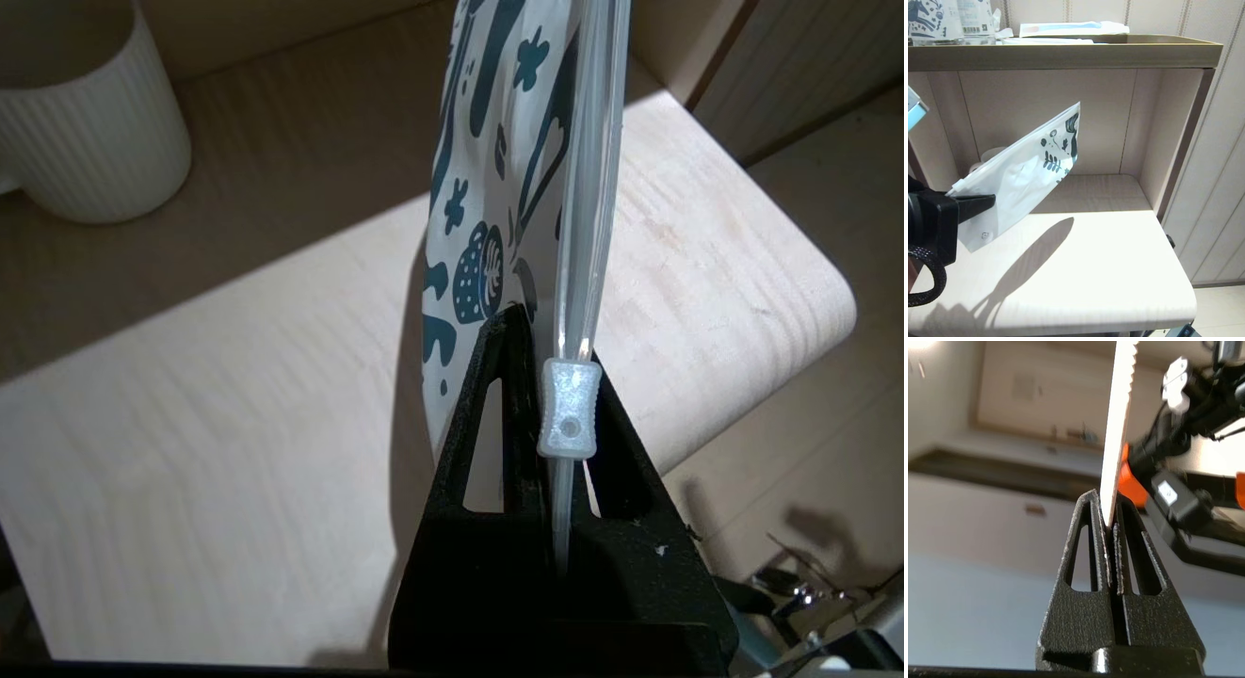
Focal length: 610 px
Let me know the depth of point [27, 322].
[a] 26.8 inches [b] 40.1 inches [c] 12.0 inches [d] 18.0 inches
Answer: [c] 12.0 inches
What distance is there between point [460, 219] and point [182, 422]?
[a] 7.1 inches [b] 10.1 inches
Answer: [a] 7.1 inches
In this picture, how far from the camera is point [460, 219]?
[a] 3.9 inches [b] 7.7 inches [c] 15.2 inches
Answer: [b] 7.7 inches
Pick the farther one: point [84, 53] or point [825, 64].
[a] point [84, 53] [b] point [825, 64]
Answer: [b] point [825, 64]
